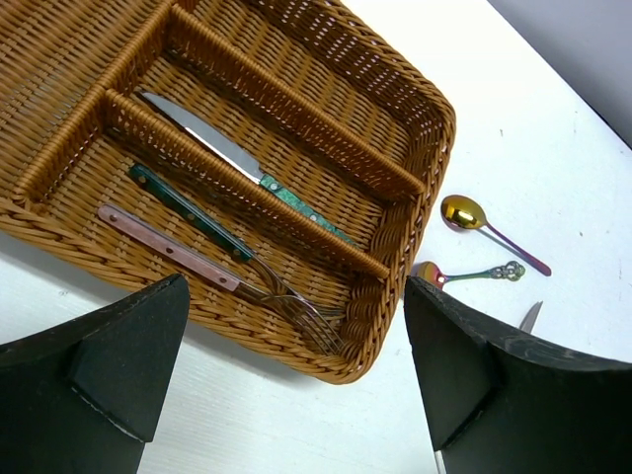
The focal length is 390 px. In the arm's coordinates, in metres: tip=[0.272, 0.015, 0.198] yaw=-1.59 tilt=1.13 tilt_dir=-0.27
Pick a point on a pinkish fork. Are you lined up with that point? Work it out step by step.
Pinkish fork: at (197, 267)
Spot straight below the gripper: (194, 297)
Gap right in the image ≈ -0.003 m
Gap up in the image ≈ 0.022 m
Image right, in the arm's axes = (cos(yaw), sin(yaw)) = (cos(-1.59), sin(-1.59)) = (-0.019, -1.000)
Image up, in the arm's axes = (-sin(yaw), cos(yaw)) = (1.000, -0.019)
Move = gap right × image right + gap up × image up = -0.003 × (-0.019, -1.000) + 0.022 × (1.000, -0.019) = (0.022, 0.003) m
Target = tip + move = (0.272, 0.015) + (0.022, 0.003) = (0.294, 0.018) m
Length of the move = √(0.022² + 0.003²) = 0.022 m
Lined up (within 0.02 m)? 0.022 ≥ 0.02, so no
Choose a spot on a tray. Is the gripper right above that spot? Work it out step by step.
Tray: at (434, 138)
Spot straight below the gripper: (194, 297)
Gap right in the image ≈ 0.216 m
Gap up in the image ≈ 0.161 m
Image right, in the arm's axes = (cos(yaw), sin(yaw)) = (cos(-1.59), sin(-1.59)) = (-0.019, -1.000)
Image up, in the arm's axes = (-sin(yaw), cos(yaw)) = (1.000, -0.019)
Move = gap right × image right + gap up × image up = 0.216 × (-0.019, -1.000) + 0.161 × (1.000, -0.019) = (0.157, -0.219) m
Target = tip + move = (0.272, 0.015) + (0.157, -0.219) = (0.429, -0.204) m
Length of the move = √(0.157² + (-0.219)²) = 0.269 m
Lined up (within 0.02 m)? 0.269 ≥ 0.02, so no
